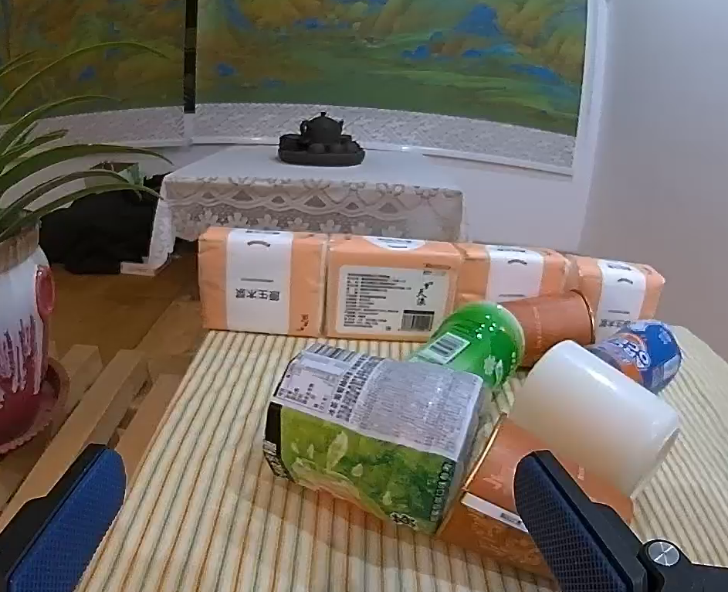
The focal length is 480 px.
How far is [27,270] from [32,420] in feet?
0.39

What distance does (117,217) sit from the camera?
1207 mm

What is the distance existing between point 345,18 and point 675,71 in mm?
1144

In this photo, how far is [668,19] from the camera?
1.10 m

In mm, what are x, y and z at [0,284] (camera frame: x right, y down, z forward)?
(-214, -9, 221)

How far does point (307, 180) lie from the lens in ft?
3.44

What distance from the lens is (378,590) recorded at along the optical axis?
0.20 meters

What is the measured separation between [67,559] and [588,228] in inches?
78.30

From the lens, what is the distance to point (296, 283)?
1.307 feet

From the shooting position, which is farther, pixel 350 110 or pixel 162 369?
pixel 350 110

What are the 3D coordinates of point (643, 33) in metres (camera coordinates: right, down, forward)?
(0.997, -0.908, 1.258)

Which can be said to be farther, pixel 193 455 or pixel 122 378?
pixel 122 378

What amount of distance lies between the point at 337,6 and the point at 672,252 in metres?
1.39

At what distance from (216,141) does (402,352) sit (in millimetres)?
1523

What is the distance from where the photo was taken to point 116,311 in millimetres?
1088

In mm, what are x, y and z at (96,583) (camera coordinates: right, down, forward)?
(-126, 139, 171)

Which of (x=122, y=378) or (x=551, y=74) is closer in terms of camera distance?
(x=122, y=378)

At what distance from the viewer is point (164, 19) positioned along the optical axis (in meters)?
1.44

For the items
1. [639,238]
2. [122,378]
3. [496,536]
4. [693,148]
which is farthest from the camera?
[639,238]

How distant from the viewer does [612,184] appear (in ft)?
5.18

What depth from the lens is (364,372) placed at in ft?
0.76

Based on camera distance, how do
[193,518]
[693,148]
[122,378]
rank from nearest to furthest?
[193,518] → [122,378] → [693,148]

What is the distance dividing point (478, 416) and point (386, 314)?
0.21 meters
